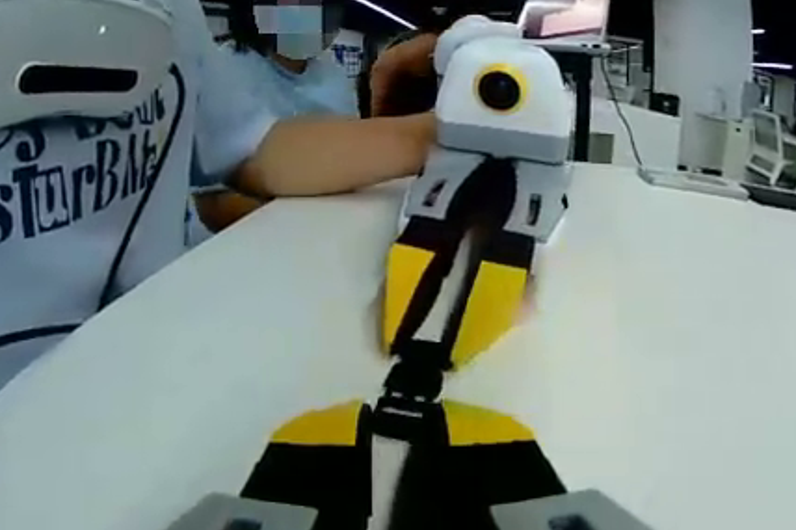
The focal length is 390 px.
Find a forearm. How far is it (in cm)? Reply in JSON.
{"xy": [330, 155], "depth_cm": 34.7}
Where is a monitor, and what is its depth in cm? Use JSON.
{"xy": [566, 6], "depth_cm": 67.1}
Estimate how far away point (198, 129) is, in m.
0.324
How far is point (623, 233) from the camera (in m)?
0.267
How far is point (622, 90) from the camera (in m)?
4.584
